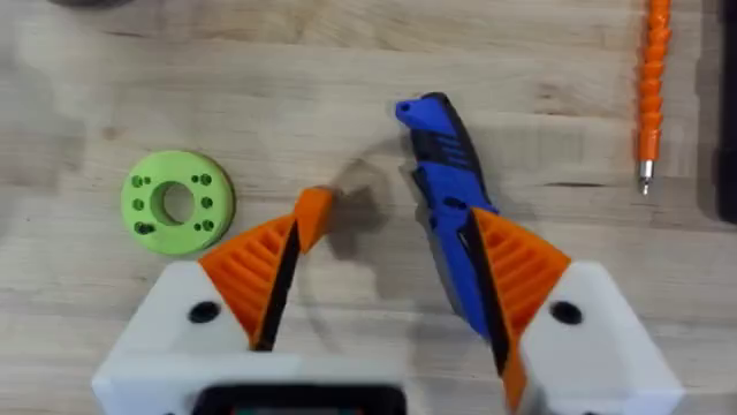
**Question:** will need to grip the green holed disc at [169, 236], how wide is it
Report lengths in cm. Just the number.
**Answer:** 9.2

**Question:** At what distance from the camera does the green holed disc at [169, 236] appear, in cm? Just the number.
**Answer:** 35.3

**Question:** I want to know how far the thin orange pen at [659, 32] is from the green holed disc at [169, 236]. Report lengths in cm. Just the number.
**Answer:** 43.9

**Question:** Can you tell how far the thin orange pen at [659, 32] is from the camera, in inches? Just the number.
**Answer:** 13.6

